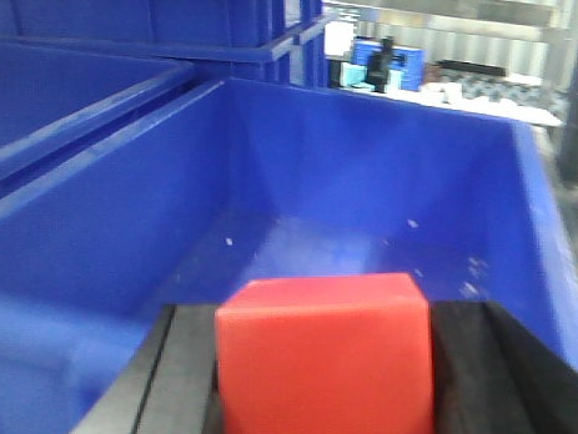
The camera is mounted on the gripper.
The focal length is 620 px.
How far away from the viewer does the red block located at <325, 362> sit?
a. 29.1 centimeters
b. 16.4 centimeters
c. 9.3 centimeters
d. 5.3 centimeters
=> c.
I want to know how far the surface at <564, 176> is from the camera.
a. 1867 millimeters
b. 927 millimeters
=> b.
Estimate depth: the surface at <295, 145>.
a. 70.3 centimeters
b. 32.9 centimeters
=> a.
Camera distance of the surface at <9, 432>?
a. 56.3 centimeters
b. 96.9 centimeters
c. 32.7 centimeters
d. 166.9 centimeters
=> c.
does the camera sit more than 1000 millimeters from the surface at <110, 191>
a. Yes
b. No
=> b.
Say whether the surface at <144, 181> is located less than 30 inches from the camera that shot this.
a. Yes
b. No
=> a.
